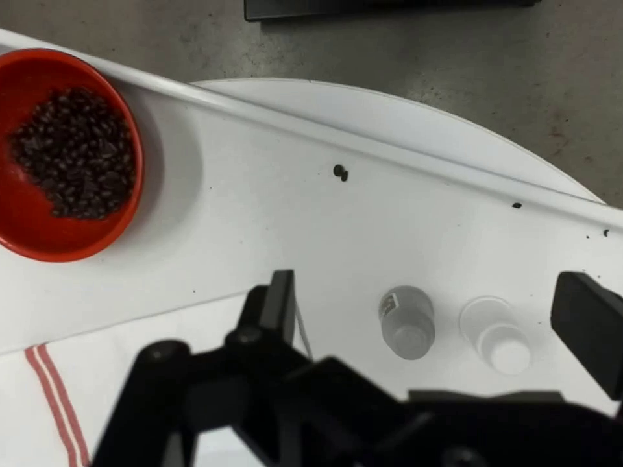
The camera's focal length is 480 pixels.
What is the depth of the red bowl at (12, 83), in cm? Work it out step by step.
True size ≈ 16.4 cm
Opposite edges: (45, 49), (45, 261)
Size in pixels = 261 − 49 = 212 px
Depth = focal length × true size ÷ size in pixels = 480 × 16.4 ÷ 212 = 37.1 cm
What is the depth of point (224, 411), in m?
0.12
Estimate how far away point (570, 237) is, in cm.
38.0
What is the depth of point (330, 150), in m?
0.39
